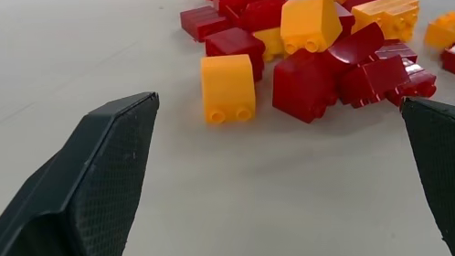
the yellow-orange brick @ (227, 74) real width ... 3.3cm
